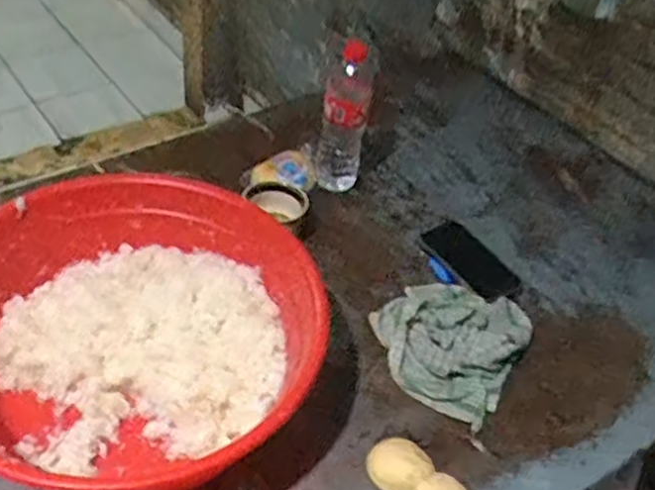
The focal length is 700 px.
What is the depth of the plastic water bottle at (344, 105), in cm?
105.5
